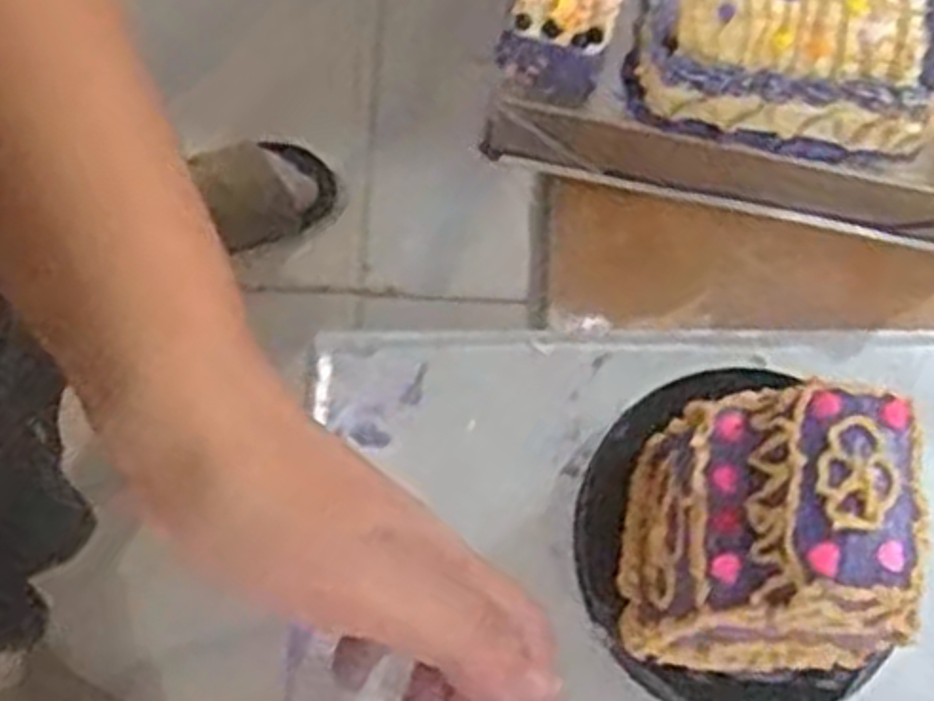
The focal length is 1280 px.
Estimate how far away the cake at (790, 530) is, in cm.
39.0
